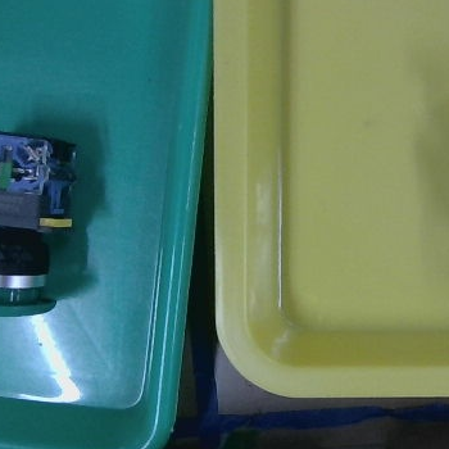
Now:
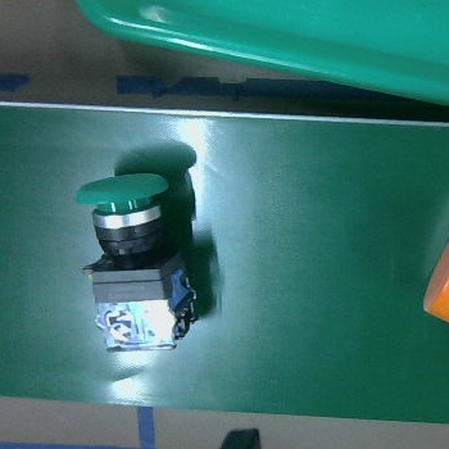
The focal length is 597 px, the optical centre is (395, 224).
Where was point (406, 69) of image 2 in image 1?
[10, 428]
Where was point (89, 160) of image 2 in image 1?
out of view
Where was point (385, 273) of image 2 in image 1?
out of view
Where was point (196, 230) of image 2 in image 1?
out of view
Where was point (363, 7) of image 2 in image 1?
out of view
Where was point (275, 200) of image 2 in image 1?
out of view
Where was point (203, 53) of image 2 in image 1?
out of view
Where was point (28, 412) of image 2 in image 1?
out of view
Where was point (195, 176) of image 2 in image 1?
out of view
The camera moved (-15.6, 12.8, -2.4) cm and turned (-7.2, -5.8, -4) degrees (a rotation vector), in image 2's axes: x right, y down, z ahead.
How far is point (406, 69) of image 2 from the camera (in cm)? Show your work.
Same point in image 1: (10, 428)
Lens distortion: small
With the camera's turn undone = (10, 428) rotated by (7.2, 5.8, 4) degrees = (91, 316)
Shift in x = 91 - 406 = -315 px
Pixels from centre = 91 - 395 = -304 px
Depth = (focal length × move right - pixels from centre × move ahead) / shift = (597 × (-15.6) - (-304) × (-2.4)) / (-315) = (-9313.2 - 729.6) / (-315) = -10042.8 / (-315) = 31.9 cm
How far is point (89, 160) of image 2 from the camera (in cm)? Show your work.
Same point in image 1: out of view, so can't triangulate
Estimated depth ≈ 28.2 cm
